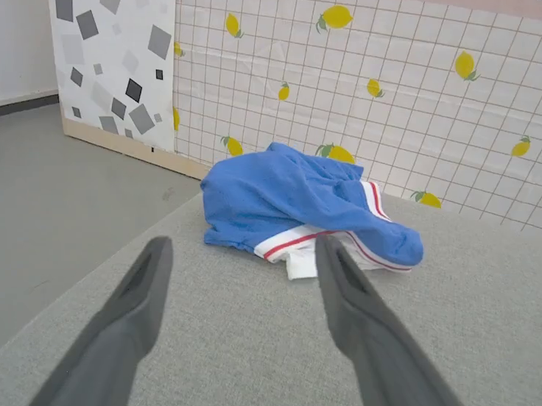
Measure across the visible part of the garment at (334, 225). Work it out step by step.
Real size ≈ 22.3 cm
Opposite edges: (201, 186), (422, 251)
Size in the image = √((422 - 201)² + (251 - 186)²) = 230 px
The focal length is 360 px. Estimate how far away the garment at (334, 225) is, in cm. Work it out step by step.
Distance from the camera = focal length × real size / size in the image = 360 × 22.3 / 230 = 34.9 cm
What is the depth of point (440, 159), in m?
0.906
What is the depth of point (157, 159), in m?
1.353
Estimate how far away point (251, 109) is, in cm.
108.7
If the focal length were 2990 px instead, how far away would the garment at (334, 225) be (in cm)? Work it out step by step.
Distance from the camera = focal length × real size / size in the image = 2990 × 22.3 / 230 = 289.9 cm
